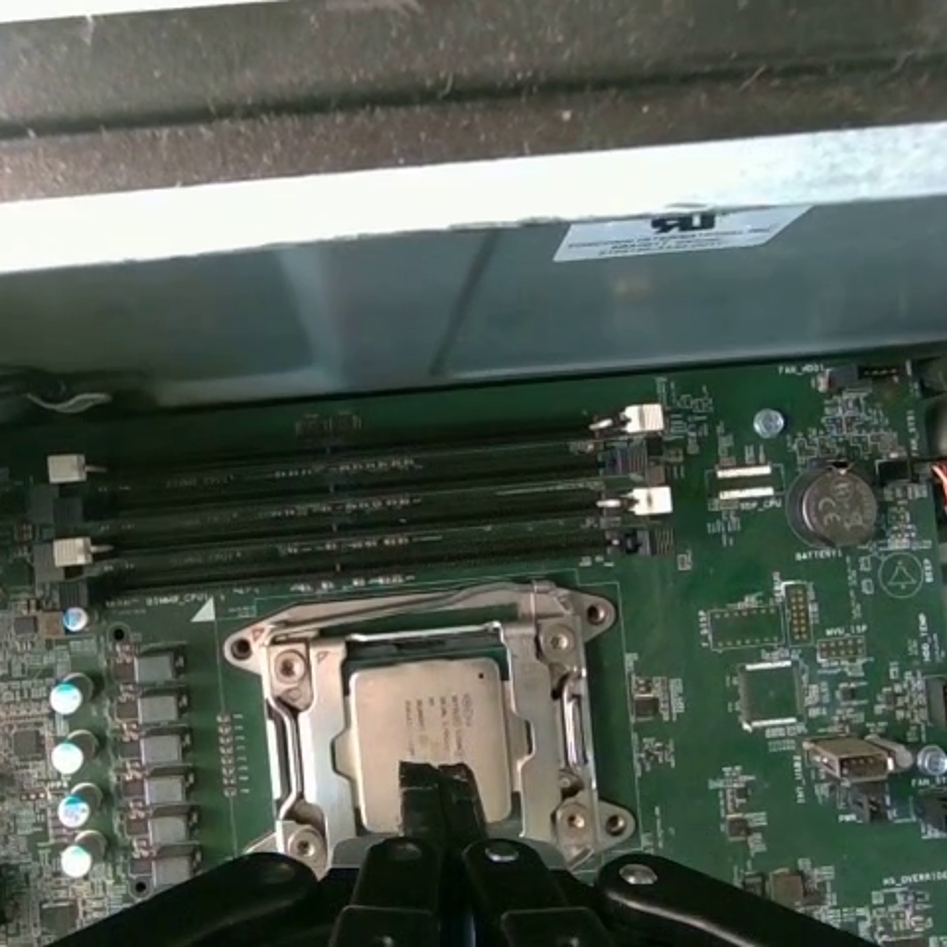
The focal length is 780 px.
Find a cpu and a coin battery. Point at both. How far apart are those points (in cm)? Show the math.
Cpu: at (427, 734), depth ≈ 19.7 cm
Coin battery: at (839, 508), depth ≈ 20.4 cm
Difference in the image plane ≈ 12.3 cm
Depth difference = 20.4 − 19.7 = 0.7 cm
Straight-line distance = √(difference in the image plane² + depth difference²) = √(12.3² + 0.7²) = 12.3 cm
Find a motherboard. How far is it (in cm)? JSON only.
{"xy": [786, 590], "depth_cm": 20.9}
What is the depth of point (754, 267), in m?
0.122
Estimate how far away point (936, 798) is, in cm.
20.5
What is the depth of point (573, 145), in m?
0.060
